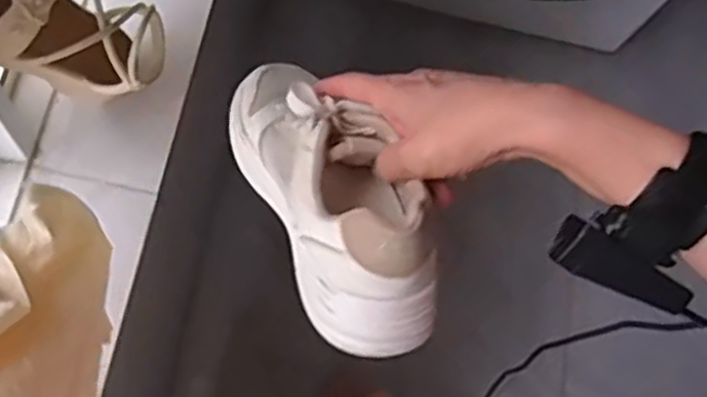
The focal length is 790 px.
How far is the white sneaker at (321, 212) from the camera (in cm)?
52.3
